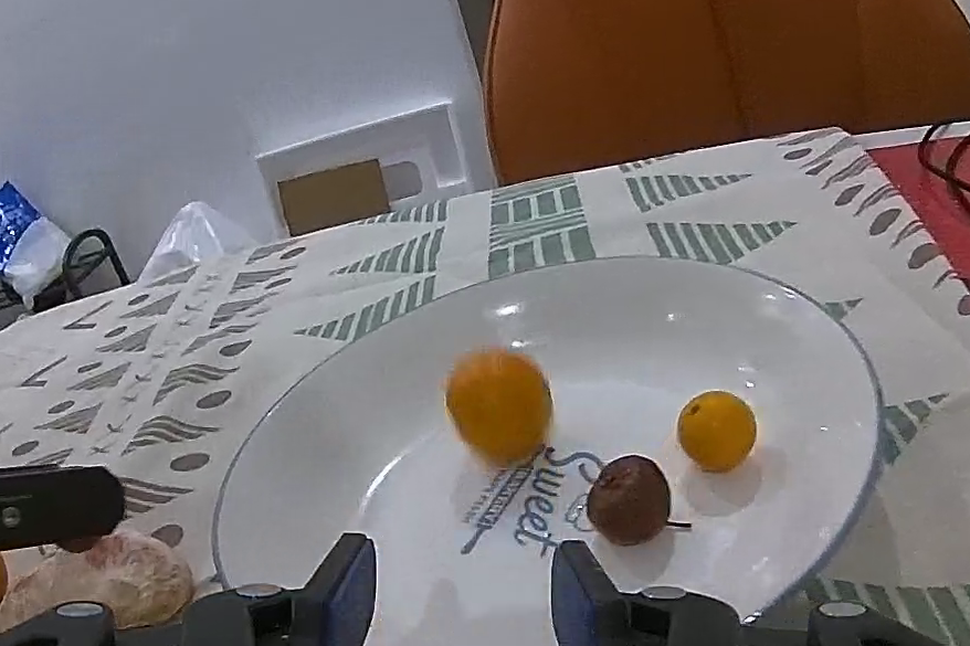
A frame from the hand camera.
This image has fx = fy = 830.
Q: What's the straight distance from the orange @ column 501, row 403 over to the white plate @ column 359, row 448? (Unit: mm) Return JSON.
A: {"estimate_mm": 60}
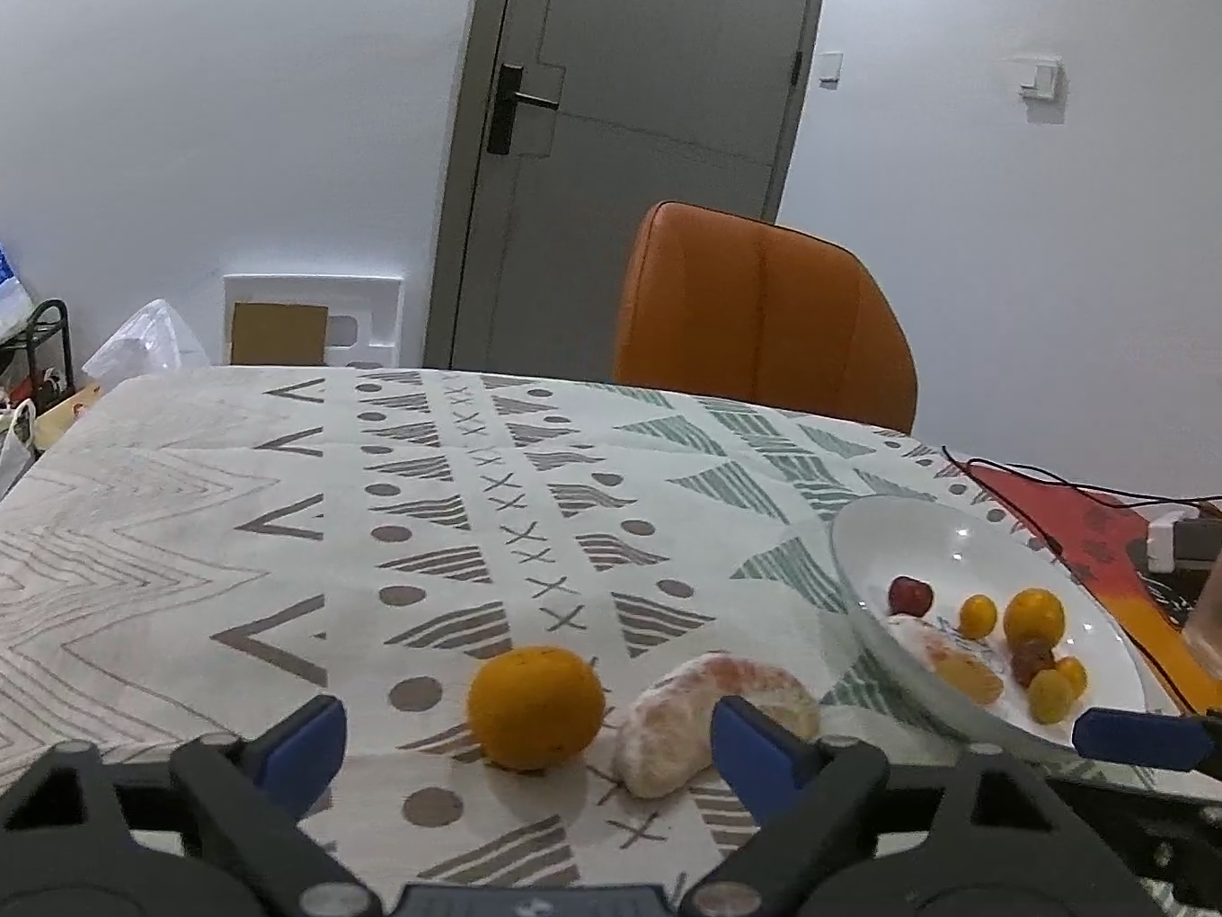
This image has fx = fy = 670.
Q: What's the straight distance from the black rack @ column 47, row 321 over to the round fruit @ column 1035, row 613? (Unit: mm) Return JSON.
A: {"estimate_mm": 1959}
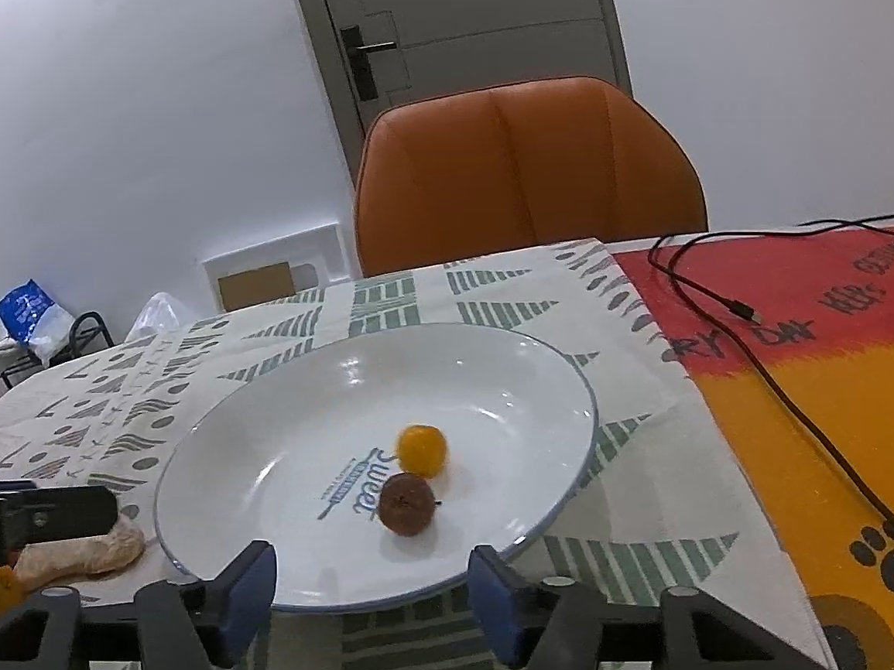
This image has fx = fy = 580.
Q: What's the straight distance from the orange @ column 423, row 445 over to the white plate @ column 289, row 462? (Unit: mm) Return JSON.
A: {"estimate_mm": 89}
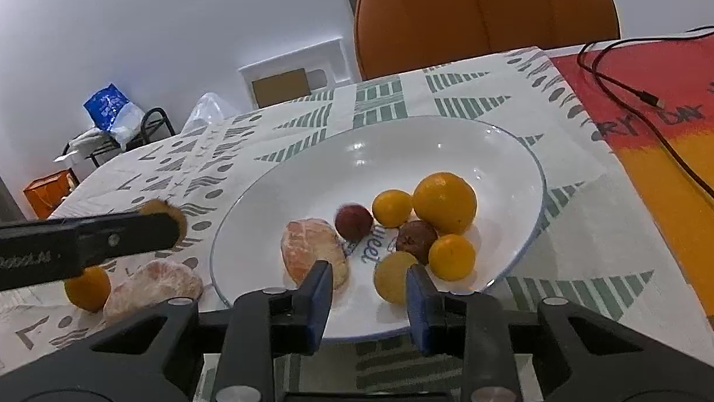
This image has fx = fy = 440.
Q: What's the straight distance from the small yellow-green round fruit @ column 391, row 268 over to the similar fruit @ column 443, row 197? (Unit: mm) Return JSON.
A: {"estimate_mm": 51}
